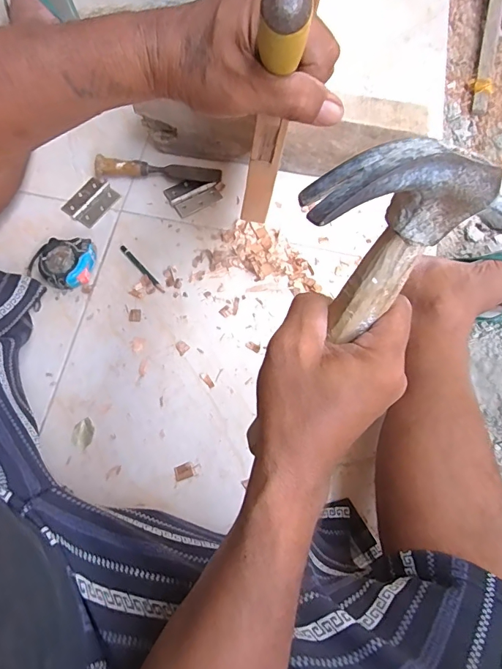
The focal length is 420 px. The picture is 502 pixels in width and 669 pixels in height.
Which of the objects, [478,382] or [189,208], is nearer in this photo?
[478,382]

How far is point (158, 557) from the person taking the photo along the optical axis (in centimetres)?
36.9

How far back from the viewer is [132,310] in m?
0.607

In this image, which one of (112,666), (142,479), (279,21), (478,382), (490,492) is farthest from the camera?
(478,382)

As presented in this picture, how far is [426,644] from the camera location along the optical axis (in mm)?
308

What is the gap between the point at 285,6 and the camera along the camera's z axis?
0.180 m

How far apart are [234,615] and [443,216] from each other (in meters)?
0.246

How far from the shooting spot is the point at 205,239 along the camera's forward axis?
2.131 ft

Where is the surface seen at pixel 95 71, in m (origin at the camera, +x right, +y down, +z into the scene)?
(-0.093, -0.158, 0.254)

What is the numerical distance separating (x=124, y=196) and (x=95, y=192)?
0.147 feet

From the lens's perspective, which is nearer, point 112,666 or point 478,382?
point 112,666

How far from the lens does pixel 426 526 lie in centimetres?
37.6

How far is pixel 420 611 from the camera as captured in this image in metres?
0.328

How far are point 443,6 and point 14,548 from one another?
115.3cm

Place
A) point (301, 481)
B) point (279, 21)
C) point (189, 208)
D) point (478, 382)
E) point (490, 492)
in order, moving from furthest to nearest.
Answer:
point (189, 208) → point (478, 382) → point (490, 492) → point (301, 481) → point (279, 21)

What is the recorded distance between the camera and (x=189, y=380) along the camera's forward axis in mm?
577

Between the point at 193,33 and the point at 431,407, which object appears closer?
the point at 193,33

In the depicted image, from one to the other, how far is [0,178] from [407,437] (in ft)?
2.045

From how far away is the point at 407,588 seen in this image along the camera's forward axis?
13.71 inches

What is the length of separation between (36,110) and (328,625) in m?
0.417

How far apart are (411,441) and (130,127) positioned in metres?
0.654

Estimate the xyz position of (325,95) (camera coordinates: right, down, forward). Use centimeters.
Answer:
(4.6, -14.8, 26.1)

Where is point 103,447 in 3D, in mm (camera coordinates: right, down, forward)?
(-190, 145, 543)
